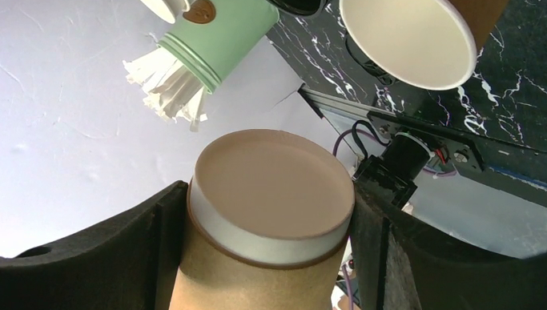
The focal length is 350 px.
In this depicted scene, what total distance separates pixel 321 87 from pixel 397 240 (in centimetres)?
60.5

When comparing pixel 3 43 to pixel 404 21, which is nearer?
pixel 404 21

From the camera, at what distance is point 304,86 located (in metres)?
0.74

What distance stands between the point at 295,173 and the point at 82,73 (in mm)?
549

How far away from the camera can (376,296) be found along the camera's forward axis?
9.9 cm

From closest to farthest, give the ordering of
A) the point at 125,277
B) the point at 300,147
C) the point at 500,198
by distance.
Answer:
the point at 125,277 < the point at 300,147 < the point at 500,198

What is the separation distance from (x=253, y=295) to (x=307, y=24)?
43.2cm

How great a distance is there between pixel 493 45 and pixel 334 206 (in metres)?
0.24

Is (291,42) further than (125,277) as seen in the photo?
Yes

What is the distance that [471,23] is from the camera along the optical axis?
158 mm

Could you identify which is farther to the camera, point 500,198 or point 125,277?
point 500,198

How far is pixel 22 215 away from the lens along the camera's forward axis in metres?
0.59

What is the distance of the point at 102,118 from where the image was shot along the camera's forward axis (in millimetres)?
598

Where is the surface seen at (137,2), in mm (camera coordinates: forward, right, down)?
(564, -221, -249)

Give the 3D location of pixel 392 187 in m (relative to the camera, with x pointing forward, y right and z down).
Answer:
(0.479, 0.167, 0.046)

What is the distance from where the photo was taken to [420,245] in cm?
7.6

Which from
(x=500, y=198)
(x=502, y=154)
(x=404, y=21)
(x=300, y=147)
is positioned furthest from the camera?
(x=500, y=198)

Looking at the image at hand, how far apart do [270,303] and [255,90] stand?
61.2cm

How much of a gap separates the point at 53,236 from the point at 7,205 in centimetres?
8.9

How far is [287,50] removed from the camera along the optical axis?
619mm

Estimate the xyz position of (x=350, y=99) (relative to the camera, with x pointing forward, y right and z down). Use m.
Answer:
(0.603, 0.136, -0.097)

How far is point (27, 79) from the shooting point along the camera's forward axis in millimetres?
534

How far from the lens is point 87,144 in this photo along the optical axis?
0.60 m
